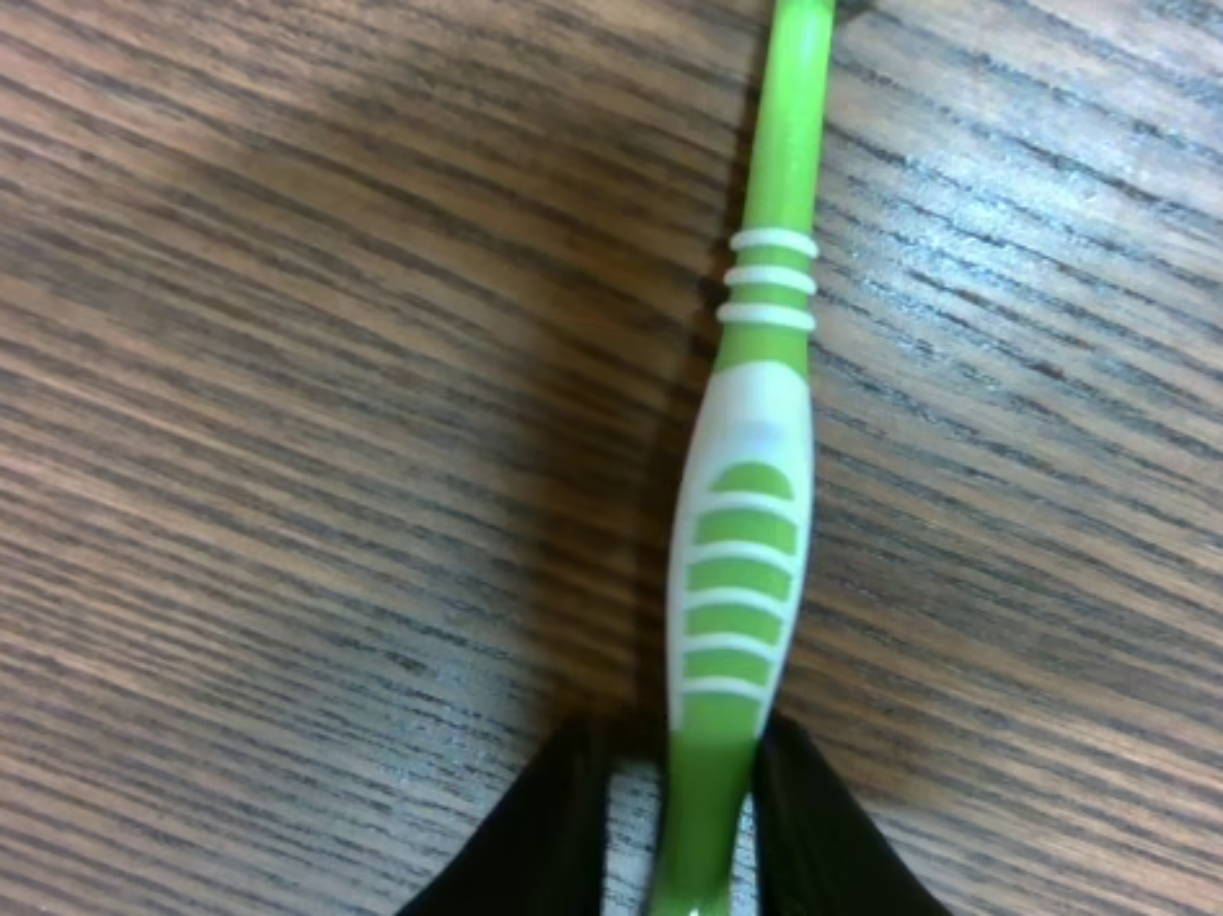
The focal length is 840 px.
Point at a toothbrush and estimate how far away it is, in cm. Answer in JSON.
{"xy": [748, 474], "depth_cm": 8.0}
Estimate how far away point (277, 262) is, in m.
0.09
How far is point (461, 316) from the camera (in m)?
0.09
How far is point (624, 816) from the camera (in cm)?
10.0
